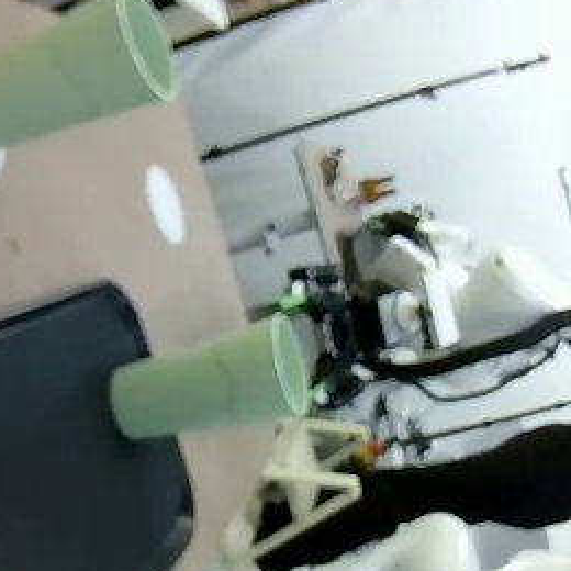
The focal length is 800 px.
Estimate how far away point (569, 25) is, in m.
2.446
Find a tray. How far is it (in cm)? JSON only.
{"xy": [38, 455], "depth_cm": 57.7}
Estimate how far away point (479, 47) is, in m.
2.533
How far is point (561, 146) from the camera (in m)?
2.604
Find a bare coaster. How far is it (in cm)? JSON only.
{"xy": [163, 203], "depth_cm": 96.0}
